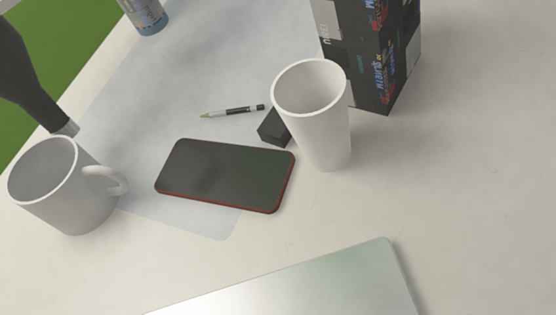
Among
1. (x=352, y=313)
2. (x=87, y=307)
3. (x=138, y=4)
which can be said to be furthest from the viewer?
(x=138, y=4)

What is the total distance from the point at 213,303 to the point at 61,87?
30.14 inches

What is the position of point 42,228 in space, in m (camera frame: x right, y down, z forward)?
(-0.286, 0.086, 0.535)

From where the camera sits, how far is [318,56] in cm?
56.8

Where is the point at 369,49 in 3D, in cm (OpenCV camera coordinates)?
(8.6, -10.1, 41.2)

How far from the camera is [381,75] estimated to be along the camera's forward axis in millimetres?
434

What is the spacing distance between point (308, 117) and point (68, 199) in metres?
0.274

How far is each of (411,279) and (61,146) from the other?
1.331ft

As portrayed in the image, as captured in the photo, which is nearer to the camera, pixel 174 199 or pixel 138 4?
pixel 174 199

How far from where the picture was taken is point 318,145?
0.417 meters

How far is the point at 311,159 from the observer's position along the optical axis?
0.449 meters

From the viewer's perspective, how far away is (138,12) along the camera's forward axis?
659 mm

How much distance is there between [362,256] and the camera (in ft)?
1.296

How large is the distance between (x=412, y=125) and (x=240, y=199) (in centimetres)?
20.0

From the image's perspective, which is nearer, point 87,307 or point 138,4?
point 87,307

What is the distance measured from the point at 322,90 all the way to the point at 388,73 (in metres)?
0.070

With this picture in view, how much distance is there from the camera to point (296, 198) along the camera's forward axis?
460mm

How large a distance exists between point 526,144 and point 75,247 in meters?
0.493

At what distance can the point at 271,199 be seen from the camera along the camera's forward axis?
0.458m

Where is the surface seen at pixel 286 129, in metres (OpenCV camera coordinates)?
(0.009, -0.031, 0.490)

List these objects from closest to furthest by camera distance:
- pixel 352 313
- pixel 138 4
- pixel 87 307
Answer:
1. pixel 352 313
2. pixel 87 307
3. pixel 138 4

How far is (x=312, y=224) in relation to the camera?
1.440ft

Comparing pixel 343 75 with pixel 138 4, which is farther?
pixel 138 4
